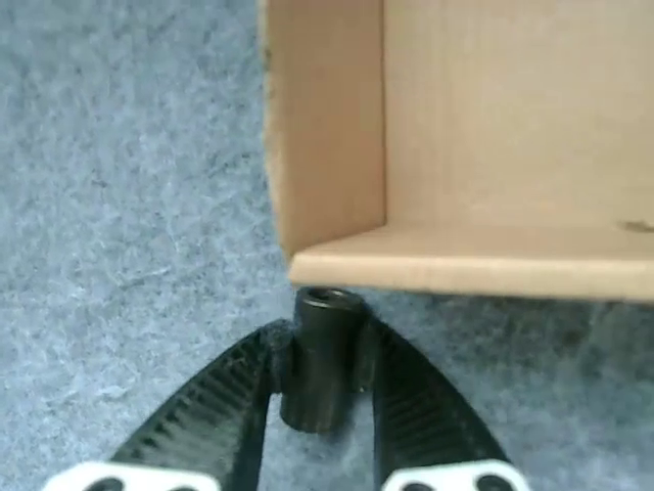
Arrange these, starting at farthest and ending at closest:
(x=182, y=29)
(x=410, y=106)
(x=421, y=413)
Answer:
(x=182, y=29) → (x=410, y=106) → (x=421, y=413)

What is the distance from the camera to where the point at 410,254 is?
2.65 inches

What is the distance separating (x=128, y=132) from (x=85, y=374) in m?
0.089

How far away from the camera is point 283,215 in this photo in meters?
0.071

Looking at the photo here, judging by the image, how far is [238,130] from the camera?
0.438ft

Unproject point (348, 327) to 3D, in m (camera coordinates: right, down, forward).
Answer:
(0.002, 0.019, 0.109)

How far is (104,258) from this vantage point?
0.159m

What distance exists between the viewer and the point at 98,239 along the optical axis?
0.160m

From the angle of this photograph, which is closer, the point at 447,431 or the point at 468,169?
the point at 447,431

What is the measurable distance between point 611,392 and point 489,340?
2.7 cm

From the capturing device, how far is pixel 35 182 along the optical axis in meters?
0.170

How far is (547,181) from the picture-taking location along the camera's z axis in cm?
10.0

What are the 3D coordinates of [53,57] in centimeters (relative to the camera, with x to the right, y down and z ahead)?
(-10.0, -6.6, 16.1)

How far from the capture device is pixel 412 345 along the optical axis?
0.115 m

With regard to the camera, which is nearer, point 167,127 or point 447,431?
point 447,431

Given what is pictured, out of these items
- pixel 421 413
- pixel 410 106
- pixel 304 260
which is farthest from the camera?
pixel 410 106

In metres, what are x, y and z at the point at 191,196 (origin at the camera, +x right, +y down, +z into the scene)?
(-0.045, -0.015, 0.142)

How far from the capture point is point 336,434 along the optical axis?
12.9cm

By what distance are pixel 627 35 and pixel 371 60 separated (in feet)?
0.169

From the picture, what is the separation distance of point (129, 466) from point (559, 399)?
89mm

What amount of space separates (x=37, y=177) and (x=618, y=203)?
18.5cm

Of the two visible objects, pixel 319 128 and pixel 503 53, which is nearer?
pixel 319 128

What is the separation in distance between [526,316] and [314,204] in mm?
60
